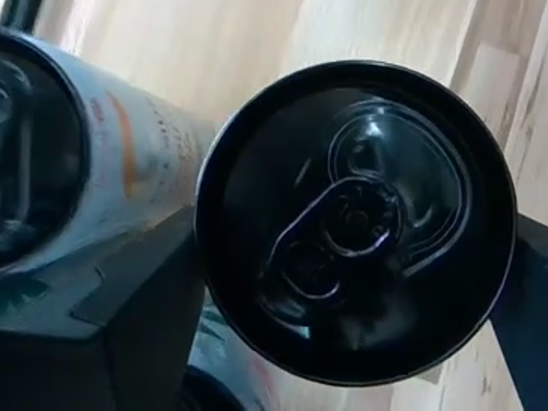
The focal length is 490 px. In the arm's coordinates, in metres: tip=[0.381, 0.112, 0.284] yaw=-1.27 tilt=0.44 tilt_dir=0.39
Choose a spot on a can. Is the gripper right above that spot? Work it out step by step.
Can: at (356, 220)
Going straight down, the gripper lands at: (335, 229)
Error right in the image ≈ 0.003 m
Error up in the image ≈ 0.002 m
Image right, in the arm's axes = (cos(yaw), sin(yaw)) = (cos(-1.27), sin(-1.27)) = (0.296, -0.955)
Image up, in the arm's axes = (-sin(yaw), cos(yaw)) = (0.955, 0.296)
Move = error right × image right + error up × image up = 0.003 × (0.296, -0.955) + 0.002 × (0.955, 0.296) = (0.003, -0.002) m
Target = tip + move = (0.381, 0.112) + (0.003, -0.002) = (0.384, 0.110) m
Distance to move = √(0.003² + (-0.002)²) = 0.004 m
Lined up (within 0.02 m)? 0.004 < 0.02, so yes
